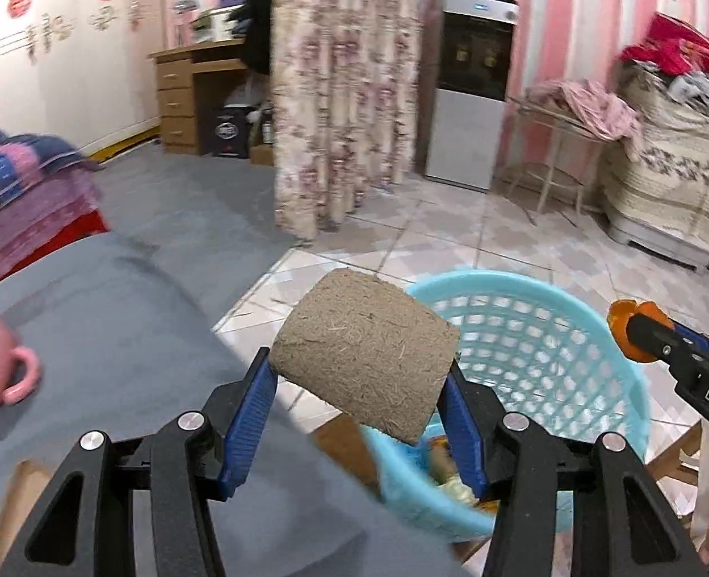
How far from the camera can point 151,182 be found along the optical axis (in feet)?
5.644

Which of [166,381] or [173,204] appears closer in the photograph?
[166,381]

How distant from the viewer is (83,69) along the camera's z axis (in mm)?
1552

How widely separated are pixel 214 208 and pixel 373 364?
1.551 meters

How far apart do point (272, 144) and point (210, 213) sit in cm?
67.0

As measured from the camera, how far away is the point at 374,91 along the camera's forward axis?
46.58 inches

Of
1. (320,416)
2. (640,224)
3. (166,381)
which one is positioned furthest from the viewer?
(640,224)

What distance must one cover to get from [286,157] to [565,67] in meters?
1.619

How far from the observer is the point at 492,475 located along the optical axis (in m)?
0.064

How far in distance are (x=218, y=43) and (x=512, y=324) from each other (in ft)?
6.548

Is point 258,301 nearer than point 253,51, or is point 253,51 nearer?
point 258,301

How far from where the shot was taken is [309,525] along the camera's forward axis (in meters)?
0.163

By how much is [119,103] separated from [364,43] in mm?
2202

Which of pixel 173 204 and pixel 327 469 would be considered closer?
pixel 327 469

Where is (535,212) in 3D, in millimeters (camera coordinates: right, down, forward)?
(914, -372, 1572)

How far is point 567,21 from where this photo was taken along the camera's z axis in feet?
3.931

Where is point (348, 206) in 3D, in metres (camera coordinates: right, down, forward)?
(-0.024, -0.313, 1.321)

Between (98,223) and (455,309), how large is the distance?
123.6 centimetres

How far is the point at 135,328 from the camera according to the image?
26.1 centimetres

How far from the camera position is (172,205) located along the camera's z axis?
149.2 centimetres

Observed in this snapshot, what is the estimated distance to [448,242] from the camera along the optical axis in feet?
4.318

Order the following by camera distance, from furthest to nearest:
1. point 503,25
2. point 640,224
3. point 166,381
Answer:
1. point 640,224
2. point 503,25
3. point 166,381

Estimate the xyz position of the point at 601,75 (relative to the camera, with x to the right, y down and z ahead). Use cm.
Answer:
(136.8, -113.8, 129.4)
